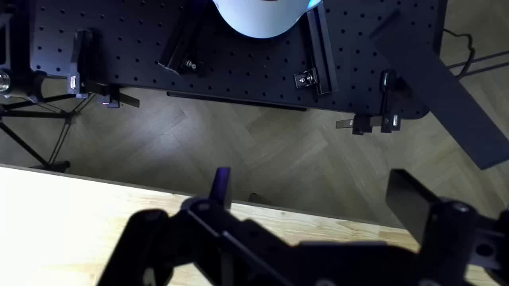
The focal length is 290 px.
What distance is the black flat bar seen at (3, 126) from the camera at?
1.172 metres
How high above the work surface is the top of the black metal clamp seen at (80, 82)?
0.125 metres
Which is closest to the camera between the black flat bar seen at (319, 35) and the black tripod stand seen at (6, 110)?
the black flat bar
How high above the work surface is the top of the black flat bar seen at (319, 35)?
0.111 metres
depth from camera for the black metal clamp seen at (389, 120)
0.521 metres
